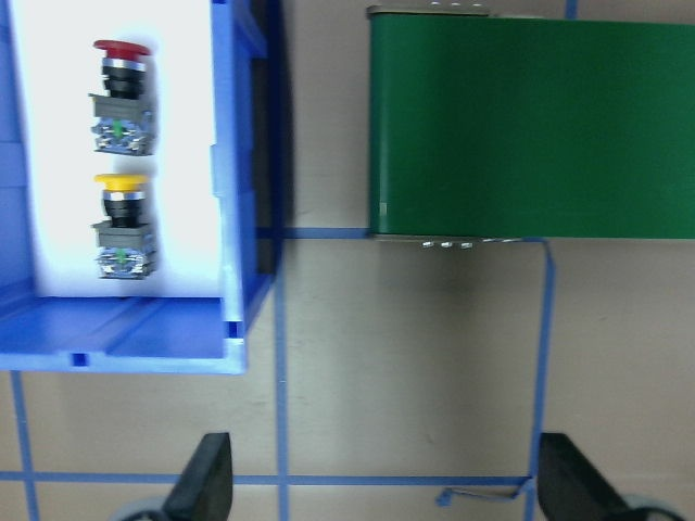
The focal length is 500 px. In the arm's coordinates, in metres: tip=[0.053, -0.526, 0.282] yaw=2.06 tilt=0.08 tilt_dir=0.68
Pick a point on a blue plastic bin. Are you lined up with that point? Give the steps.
Blue plastic bin: at (136, 333)
Going straight down, the gripper lands at: (359, 267)
Error right in the image ≈ -0.162 m
Error up in the image ≈ -0.028 m
Image right, in the arm's axes = (cos(yaw), sin(yaw)) = (cos(2.06), sin(2.06)) = (-0.470, 0.883)
Image up, in the arm's axes = (-sin(yaw), cos(yaw)) = (-0.883, -0.470)
Move = error right × image right + error up × image up = -0.162 × (-0.470, 0.883) + (-0.028) × (-0.883, -0.470) = (0.101, -0.130) m
Target = tip + move = (0.053, -0.526) + (0.101, -0.130) = (0.154, -0.656) m
Distance to move = √(0.101² + (-0.130)²) = 0.165 m
Lined up (within 0.02 m)? 0.165 ≥ 0.02, so no
